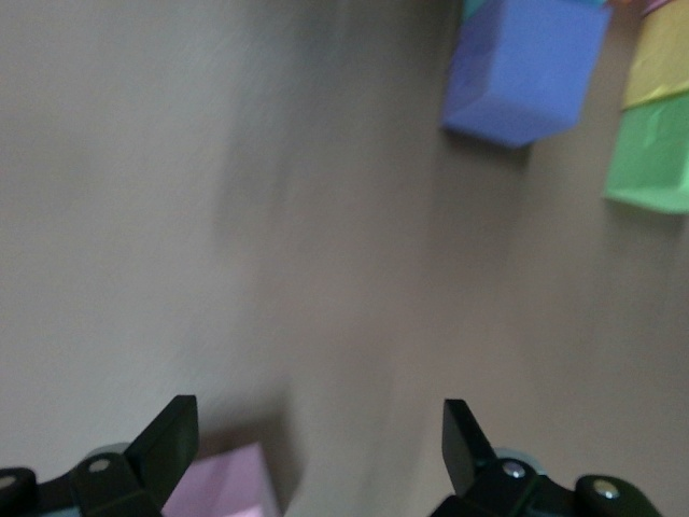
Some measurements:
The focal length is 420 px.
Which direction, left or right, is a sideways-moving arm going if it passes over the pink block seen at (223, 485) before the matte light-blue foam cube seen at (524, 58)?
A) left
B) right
B)
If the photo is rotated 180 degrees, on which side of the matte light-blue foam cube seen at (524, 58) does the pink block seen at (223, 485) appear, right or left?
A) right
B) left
A)
